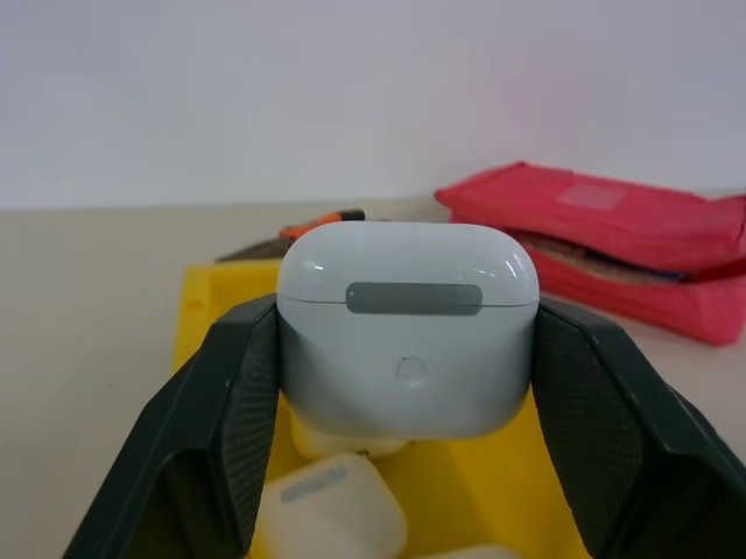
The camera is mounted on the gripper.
the white case - width:
4.9 centimetres
the white case distance from lens:
8.6 centimetres
